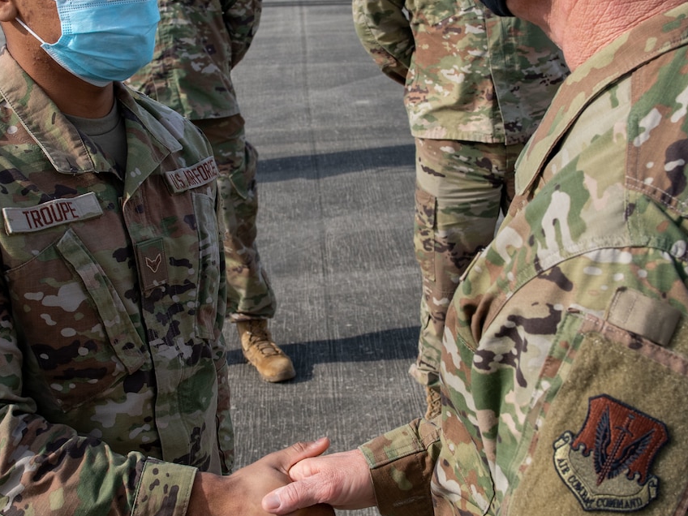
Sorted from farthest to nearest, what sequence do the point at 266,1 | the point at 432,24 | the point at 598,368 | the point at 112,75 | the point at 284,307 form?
the point at 266,1 → the point at 284,307 → the point at 432,24 → the point at 112,75 → the point at 598,368

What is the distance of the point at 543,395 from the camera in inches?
48.2

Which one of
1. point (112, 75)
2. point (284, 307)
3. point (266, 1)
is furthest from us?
point (266, 1)

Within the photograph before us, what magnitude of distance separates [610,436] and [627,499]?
0.22 ft

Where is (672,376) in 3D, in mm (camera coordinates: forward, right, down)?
(1156, 332, 121)

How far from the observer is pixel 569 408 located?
120 centimetres

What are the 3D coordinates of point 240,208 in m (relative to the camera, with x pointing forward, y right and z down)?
(4.83, -0.42, -0.20)

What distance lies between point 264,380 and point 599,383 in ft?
11.8

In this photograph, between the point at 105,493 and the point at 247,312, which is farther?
the point at 247,312

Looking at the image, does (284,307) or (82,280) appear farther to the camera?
(284,307)

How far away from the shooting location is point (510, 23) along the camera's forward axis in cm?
408

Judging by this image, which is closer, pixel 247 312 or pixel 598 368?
pixel 598 368

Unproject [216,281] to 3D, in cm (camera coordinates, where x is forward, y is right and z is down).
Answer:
(226, -24, 4)

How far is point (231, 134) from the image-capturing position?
4.97m

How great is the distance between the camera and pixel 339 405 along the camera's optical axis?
446 centimetres

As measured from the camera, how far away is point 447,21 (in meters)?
4.20

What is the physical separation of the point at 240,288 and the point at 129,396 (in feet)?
8.80

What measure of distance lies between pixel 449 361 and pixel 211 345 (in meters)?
0.88

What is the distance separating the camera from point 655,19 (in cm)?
134

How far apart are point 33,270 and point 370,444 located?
0.61m

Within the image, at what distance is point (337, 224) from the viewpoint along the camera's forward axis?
250 inches

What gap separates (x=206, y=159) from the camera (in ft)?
7.58

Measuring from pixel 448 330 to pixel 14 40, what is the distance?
3.57 feet
